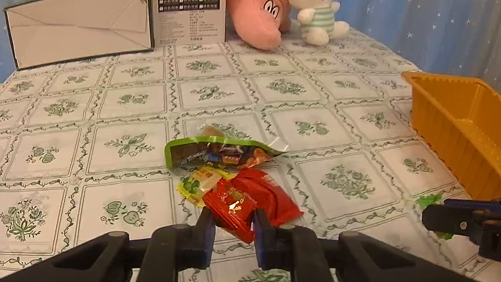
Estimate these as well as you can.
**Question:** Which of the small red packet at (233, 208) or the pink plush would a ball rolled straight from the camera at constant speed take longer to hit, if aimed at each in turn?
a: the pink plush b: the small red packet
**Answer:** a

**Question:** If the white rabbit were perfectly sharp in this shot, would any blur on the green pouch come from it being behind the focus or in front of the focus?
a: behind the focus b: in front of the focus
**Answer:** b

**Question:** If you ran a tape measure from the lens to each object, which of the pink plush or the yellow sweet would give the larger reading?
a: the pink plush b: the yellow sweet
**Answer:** a

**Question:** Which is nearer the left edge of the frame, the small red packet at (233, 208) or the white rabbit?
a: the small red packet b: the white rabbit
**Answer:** a

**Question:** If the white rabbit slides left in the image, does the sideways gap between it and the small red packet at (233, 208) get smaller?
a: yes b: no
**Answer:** a

